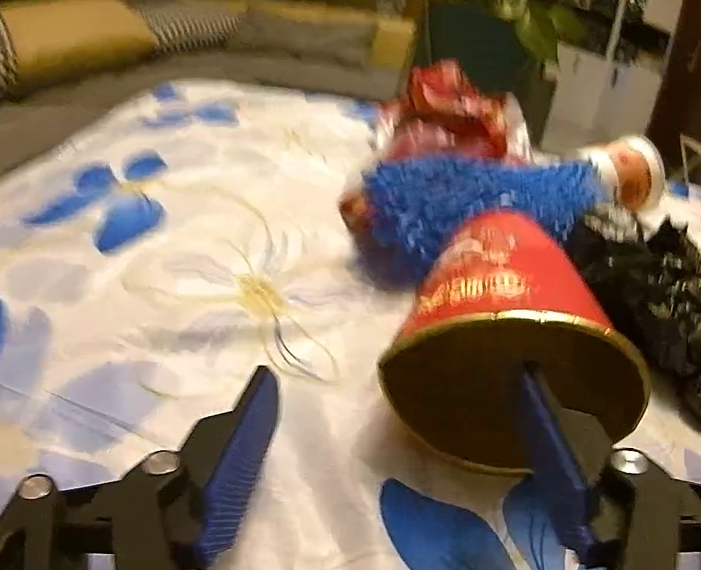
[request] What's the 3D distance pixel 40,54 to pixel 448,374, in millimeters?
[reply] 1390 mm
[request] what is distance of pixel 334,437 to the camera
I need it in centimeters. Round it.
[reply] 14 cm
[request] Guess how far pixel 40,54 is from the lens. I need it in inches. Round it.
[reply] 38 in
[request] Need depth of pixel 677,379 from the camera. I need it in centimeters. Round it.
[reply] 17 cm
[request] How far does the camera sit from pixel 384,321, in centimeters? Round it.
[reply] 19 cm
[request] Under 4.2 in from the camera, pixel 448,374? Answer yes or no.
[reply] no
